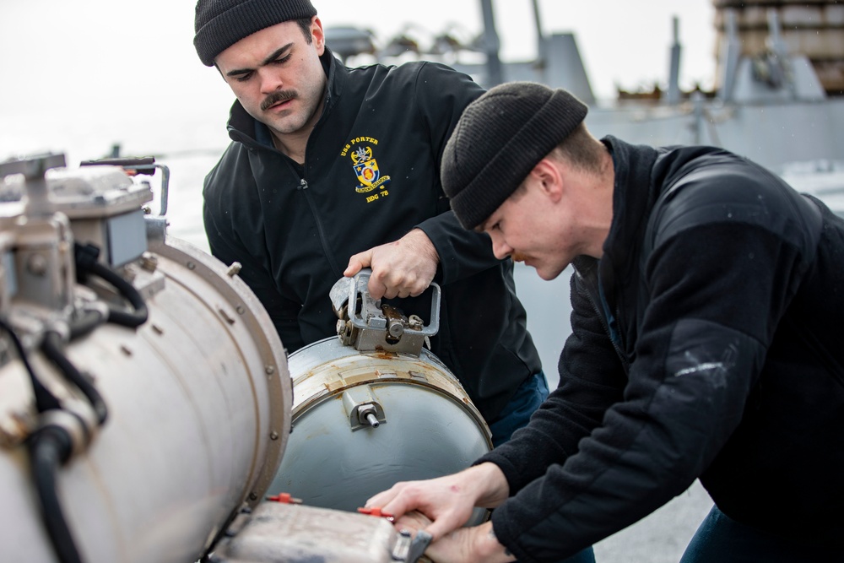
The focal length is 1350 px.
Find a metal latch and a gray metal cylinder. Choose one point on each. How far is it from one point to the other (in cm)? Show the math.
Metal latch: pixel (379, 318), depth ≈ 270.9 cm
Gray metal cylinder: pixel (367, 448), depth ≈ 261.4 cm
Gap in the image plane ≈ 25.0 cm
Depth gap = 270.9 - 261.4 = 9.5 cm
Total distance = sqrt(gap in the image plane^2 + depth gap^2) = sqrt(25.0^2 + 9.5^2) = 26.7 cm
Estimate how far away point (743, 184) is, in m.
2.165
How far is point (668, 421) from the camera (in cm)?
212.3
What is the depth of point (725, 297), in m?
2.103
